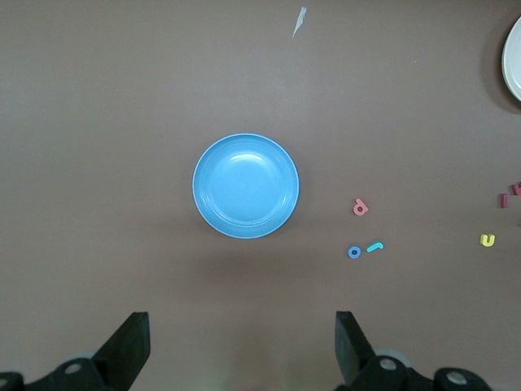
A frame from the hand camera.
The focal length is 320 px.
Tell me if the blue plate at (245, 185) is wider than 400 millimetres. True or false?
False.
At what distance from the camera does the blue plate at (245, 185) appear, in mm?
609
